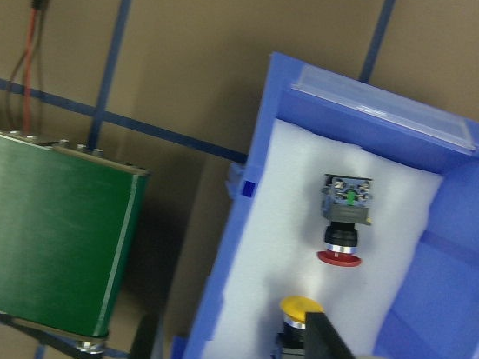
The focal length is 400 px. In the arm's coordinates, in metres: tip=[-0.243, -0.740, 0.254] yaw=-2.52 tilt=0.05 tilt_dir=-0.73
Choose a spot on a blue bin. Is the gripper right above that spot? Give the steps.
Blue bin: at (429, 332)
Going straight down, the gripper lands at: (222, 263)
Offset right in the picture ≈ 0.171 m
Offset up in the picture ≈ -0.074 m
Picture right, in the arm's axes = (cos(yaw), sin(yaw)) = (cos(-2.52), sin(-2.52)) = (-0.813, -0.582)
Picture up, in the arm's axes = (-sin(yaw), cos(yaw)) = (0.582, -0.813)
Move = offset right · picture right + offset up · picture up = 0.171 · (-0.813, -0.582) + (-0.074) · (0.582, -0.813) = (-0.182, -0.039) m
Target = tip + move = (-0.243, -0.740) + (-0.182, -0.039) = (-0.425, -0.779) m
Length of the move = √((-0.182)² + (-0.039)²) = 0.186 m
Lined up (within 0.02 m)? 0.186 ≥ 0.02, so no
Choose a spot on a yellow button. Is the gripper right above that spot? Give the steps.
Yellow button: at (294, 306)
Going straight down, the gripper lands at: (222, 263)
Offset right in the picture ≈ 0.067 m
Offset up in the picture ≈ -0.064 m
Picture right, in the arm's axes = (cos(yaw), sin(yaw)) = (cos(-2.52), sin(-2.52)) = (-0.813, -0.582)
Picture up, in the arm's axes = (-sin(yaw), cos(yaw)) = (0.582, -0.813)
Move = offset right · picture right + offset up · picture up = 0.067 · (-0.813, -0.582) + (-0.064) · (0.582, -0.813) = (-0.092, 0.013) m
Target = tip + move = (-0.243, -0.740) + (-0.092, 0.013) = (-0.335, -0.727) m
Length of the move = √((-0.092)² + 0.013²) = 0.093 m
Lined up (within 0.02 m)? 0.093 ≥ 0.02, so no
